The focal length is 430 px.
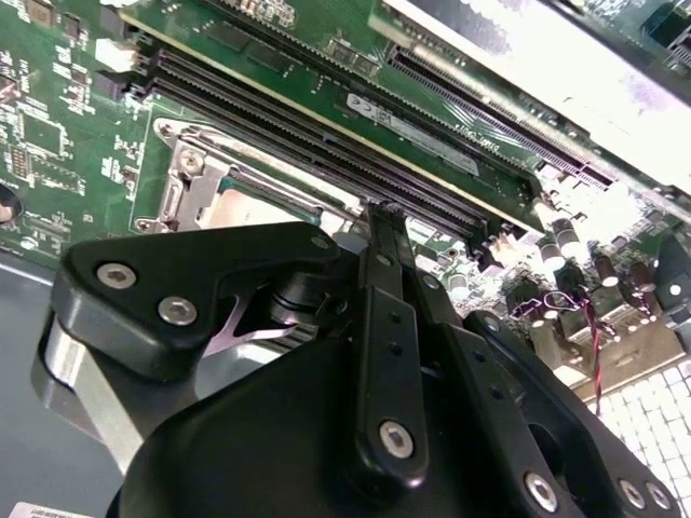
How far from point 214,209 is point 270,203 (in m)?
0.025

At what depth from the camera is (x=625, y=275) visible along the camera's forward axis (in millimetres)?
182

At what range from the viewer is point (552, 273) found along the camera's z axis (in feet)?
0.619

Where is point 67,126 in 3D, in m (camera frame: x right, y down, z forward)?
(-0.107, -0.050, 0.164)

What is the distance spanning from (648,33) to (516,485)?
0.127 m

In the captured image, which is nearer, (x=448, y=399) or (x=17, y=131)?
(x=448, y=399)

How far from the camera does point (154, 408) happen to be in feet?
0.223

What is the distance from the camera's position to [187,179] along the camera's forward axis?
172 mm

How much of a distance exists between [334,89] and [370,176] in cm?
4.3

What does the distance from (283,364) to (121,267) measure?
3.3 centimetres

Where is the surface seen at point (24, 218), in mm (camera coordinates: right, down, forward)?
(-154, -18, 203)

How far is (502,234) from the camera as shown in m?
0.163

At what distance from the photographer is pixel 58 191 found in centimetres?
18.8

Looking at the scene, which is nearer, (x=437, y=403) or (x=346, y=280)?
(x=437, y=403)

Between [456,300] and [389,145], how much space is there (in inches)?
4.28

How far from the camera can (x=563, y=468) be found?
0.089m

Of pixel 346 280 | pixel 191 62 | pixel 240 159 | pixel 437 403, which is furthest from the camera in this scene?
pixel 240 159

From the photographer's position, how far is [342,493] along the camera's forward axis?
60 mm

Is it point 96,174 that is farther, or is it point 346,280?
point 96,174

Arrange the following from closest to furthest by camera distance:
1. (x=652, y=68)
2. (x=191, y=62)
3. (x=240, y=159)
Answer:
(x=652, y=68) → (x=191, y=62) → (x=240, y=159)

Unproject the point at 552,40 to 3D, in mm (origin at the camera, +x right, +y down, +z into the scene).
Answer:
(31, -32, 63)

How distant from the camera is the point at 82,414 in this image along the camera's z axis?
0.256 feet

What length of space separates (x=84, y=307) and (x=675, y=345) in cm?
19.9
